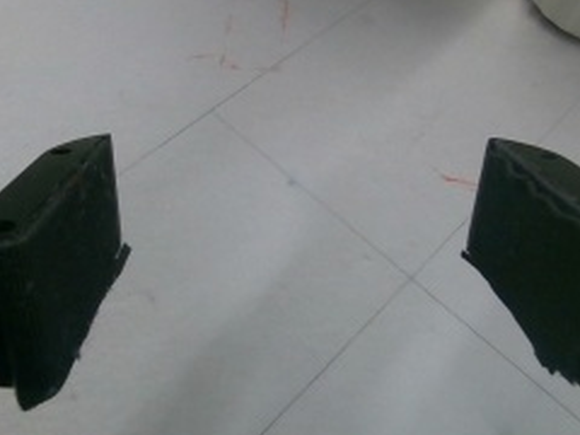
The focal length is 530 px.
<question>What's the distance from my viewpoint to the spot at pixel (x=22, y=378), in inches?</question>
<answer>3.1 in, roughly.</answer>
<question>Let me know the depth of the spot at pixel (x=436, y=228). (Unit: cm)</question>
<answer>It's about 17.2 cm away.</answer>
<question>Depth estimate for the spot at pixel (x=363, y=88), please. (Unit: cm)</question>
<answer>Approximately 20.1 cm.</answer>
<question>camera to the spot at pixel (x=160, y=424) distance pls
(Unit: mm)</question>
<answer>The camera is 135 mm from the spot at pixel (x=160, y=424).</answer>
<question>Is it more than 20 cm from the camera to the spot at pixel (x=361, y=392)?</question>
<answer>no</answer>
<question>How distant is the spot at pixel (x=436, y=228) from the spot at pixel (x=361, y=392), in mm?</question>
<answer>That's roughly 59 mm.</answer>
